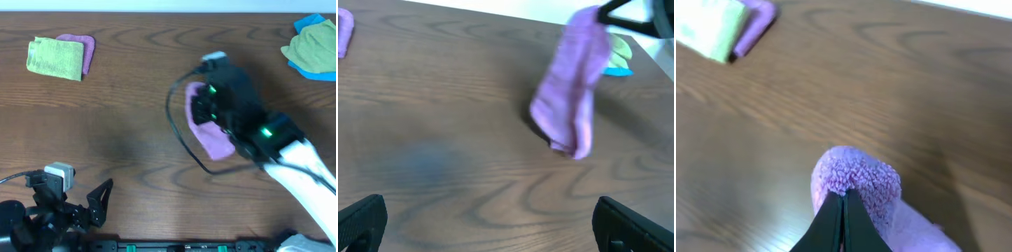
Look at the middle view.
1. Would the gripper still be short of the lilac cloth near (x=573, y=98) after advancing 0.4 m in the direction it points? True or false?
False
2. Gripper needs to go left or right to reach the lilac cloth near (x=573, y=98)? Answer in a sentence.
To line up with the lilac cloth near (x=573, y=98), the gripper must shift right.
